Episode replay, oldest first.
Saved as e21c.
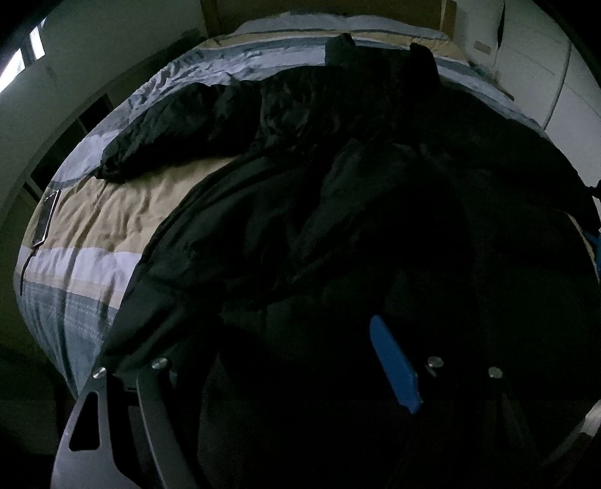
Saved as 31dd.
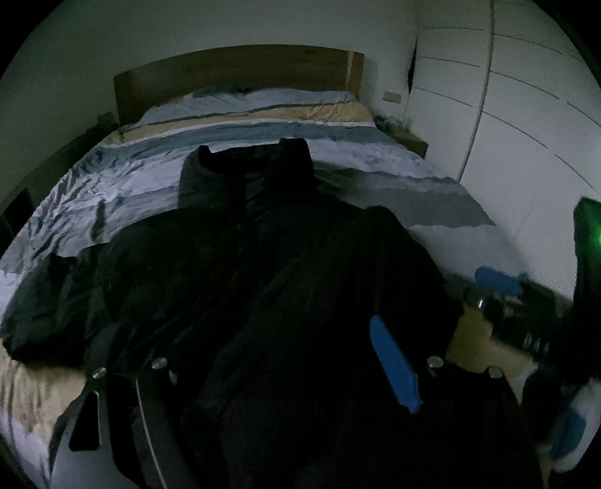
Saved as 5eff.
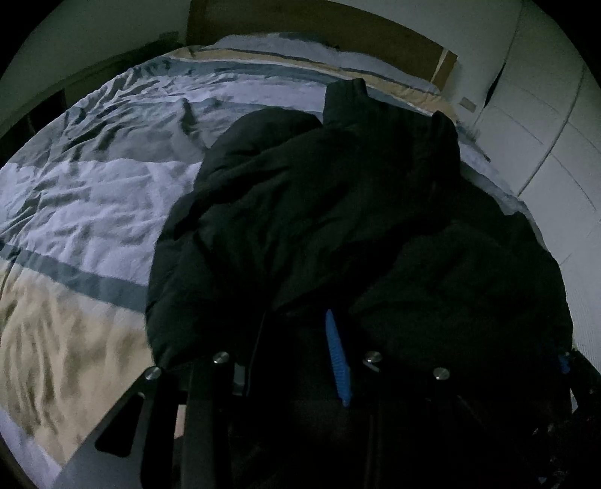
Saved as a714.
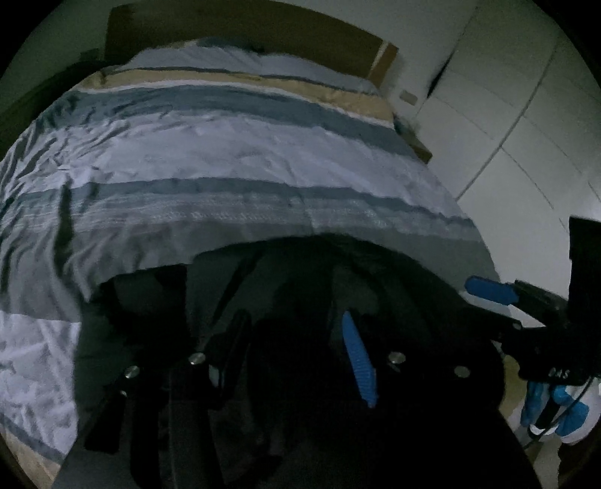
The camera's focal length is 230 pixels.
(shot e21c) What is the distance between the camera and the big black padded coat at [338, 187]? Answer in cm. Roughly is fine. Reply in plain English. It's about 15 cm away.
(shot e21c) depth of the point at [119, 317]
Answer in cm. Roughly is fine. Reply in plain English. Maybe 12 cm.
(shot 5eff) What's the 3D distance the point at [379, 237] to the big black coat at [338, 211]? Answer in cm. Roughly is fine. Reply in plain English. ~3 cm
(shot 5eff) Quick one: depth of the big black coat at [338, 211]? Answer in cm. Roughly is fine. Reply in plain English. Roughly 13 cm.
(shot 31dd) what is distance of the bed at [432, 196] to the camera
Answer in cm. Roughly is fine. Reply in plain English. The camera is 55 cm from the bed at [432, 196].
